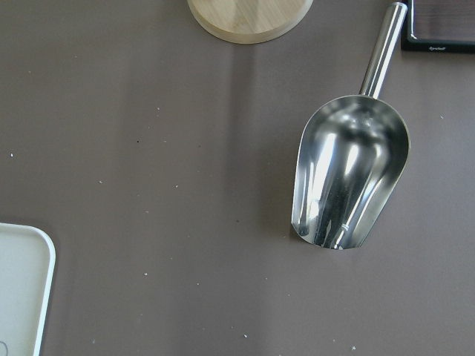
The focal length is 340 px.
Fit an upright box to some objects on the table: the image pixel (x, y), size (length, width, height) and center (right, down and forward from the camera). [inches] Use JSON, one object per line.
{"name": "metal scoop", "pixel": [353, 152], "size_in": [8.9, 3.7, 2.2], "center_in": [4.7, -1.7, 13.0]}

